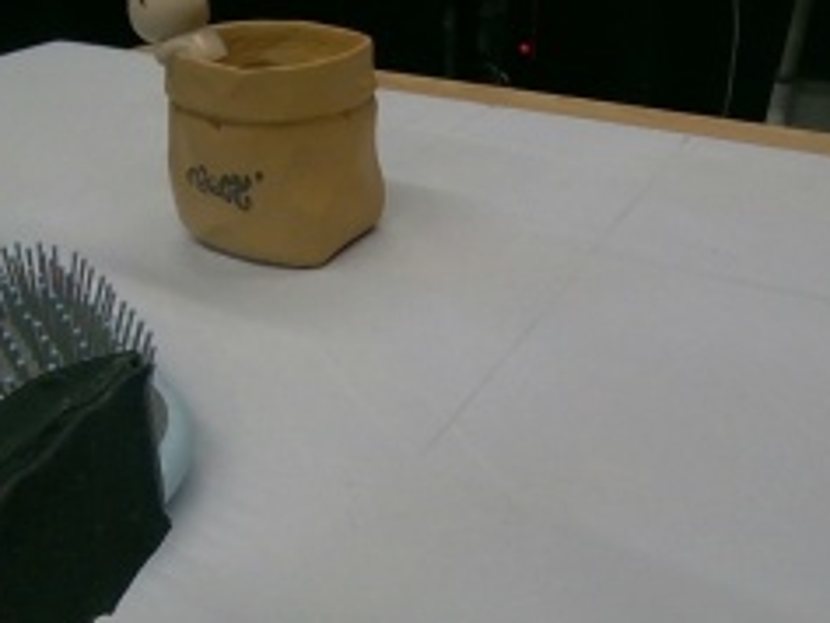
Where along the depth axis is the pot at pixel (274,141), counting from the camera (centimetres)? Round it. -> 27
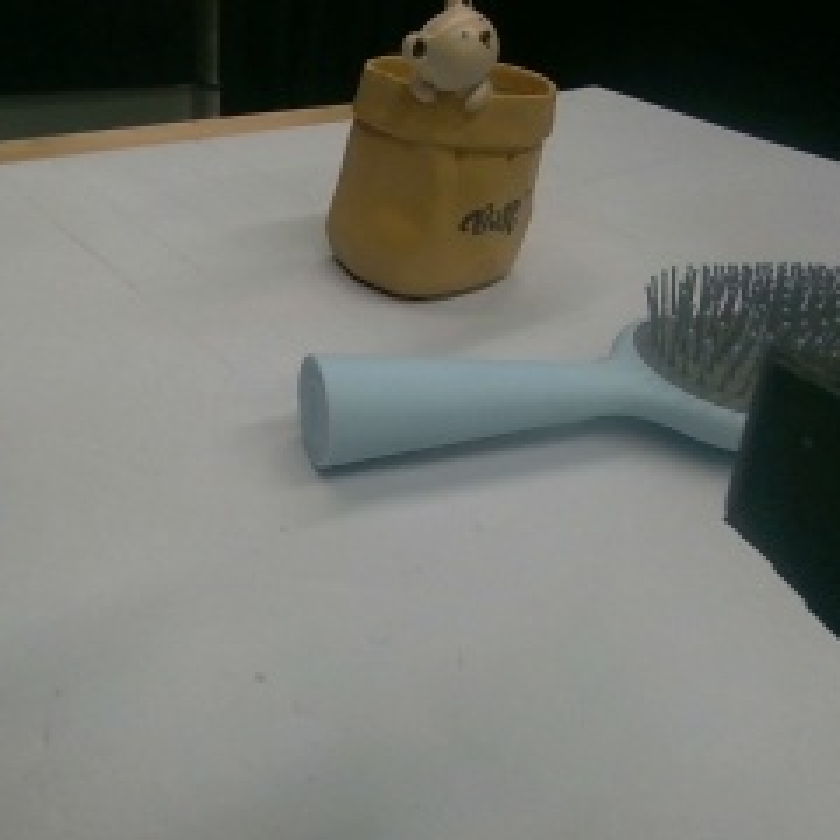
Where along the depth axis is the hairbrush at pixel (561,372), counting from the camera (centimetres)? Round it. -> 22
